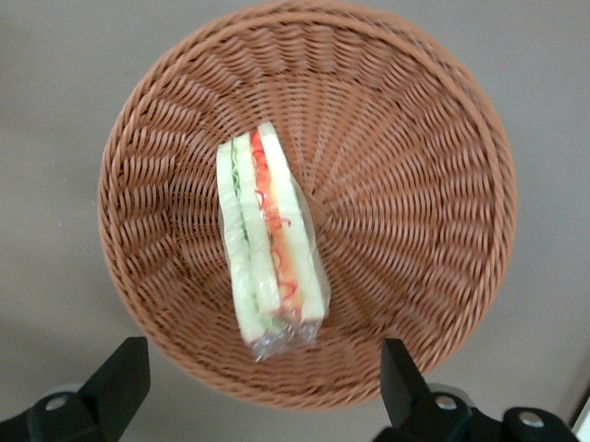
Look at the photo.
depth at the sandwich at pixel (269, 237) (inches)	9.2
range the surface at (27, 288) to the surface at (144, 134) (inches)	7.6
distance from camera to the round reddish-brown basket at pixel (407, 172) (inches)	12.0
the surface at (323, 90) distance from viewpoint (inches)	11.8
